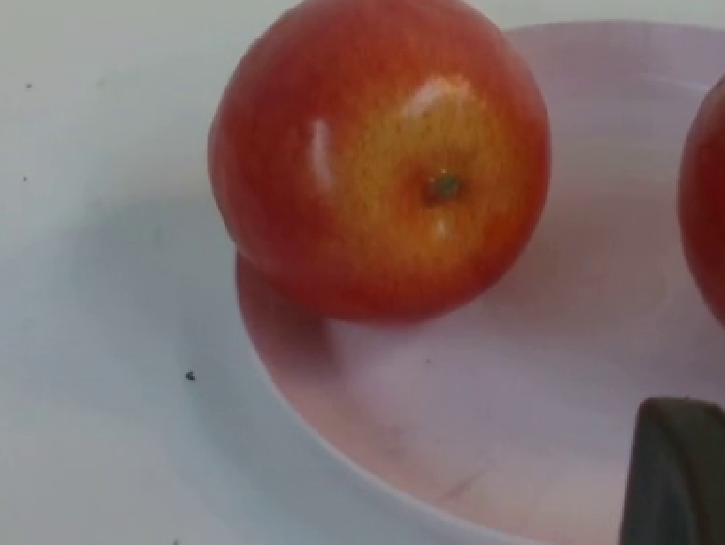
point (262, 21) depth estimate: 40.5 cm
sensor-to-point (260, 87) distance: 23.0 cm
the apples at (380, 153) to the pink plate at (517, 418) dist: 8.1 cm
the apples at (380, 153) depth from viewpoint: 22.4 cm
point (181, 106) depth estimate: 37.4 cm
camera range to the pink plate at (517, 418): 27.1 cm
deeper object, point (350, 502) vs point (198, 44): Point (198, 44)
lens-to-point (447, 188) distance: 23.1 cm
